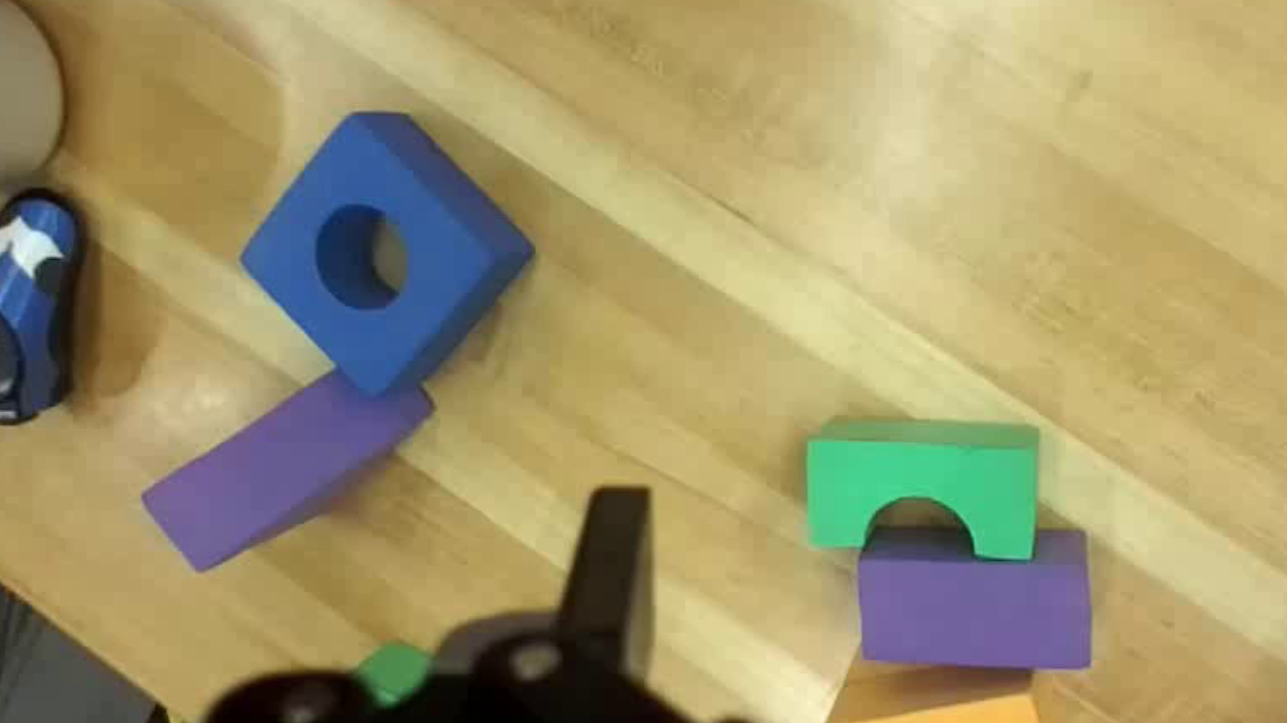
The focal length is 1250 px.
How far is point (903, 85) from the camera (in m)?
0.432
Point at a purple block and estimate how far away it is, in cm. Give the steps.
Position in the image: (959, 608)
Opposite edges: (858, 595), (1089, 600)
Span in the image = √((1089 − 858)² + (600 − 595)²) = 231 px
Real span ≈ 7.8 cm
Distance from the camera = focal length × real span ÷ span in the image = 1250 × 7.8 ÷ 231 = 42.2 cm
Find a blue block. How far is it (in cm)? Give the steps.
Position in the image: (378, 177)
Opposite edges: (301, 171), (465, 335)
Span in the image = √((465 − 301)² + (335 − 171)²) = 232 px
Real span ≈ 8.2 cm
Distance from the camera = focal length × real span ÷ span in the image = 1250 × 8.2 ÷ 232 = 44.2 cm
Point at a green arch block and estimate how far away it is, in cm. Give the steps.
Position in the image: (876, 458)
Opposite edges: (808, 483), (1036, 493)
Span in the image = √((1036 − 808)² + (493 − 483)²) = 228 px
Real span ≈ 7.7 cm
Distance from the camera = focal length × real span ÷ span in the image = 1250 × 7.7 ÷ 228 = 42.2 cm
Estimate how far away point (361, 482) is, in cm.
52.4
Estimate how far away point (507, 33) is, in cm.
46.5
